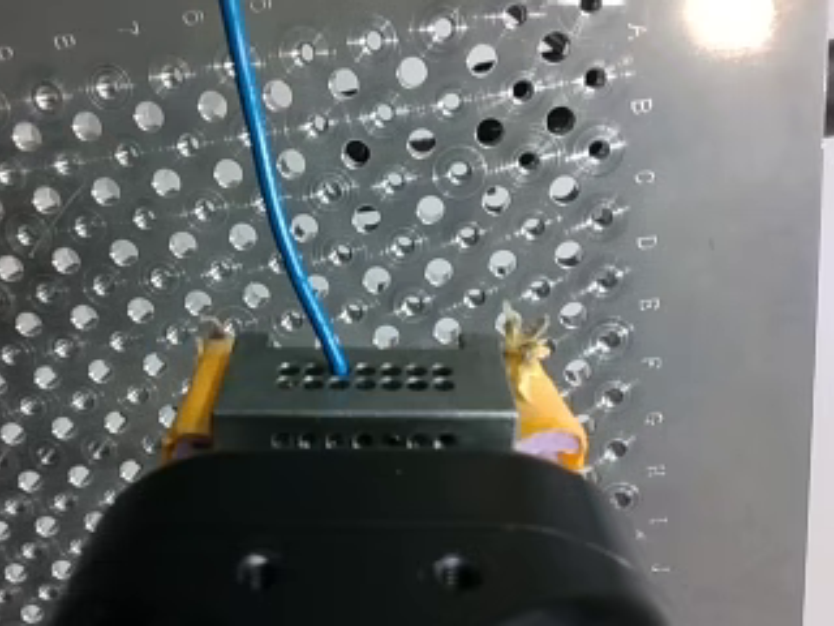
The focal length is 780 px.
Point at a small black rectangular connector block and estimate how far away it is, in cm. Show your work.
Position in the image: (420, 397)
Opposite edges: (220, 392), (509, 392)
Size in the image = 509 - 220 = 289 px
Actual size: about 4.1 cm
Distance = focal length * actual size / size in the image = 780 * 4.1 / 289 = 11.1 cm
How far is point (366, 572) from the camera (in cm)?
7.3
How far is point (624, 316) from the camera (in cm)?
26.8
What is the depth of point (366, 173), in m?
0.251
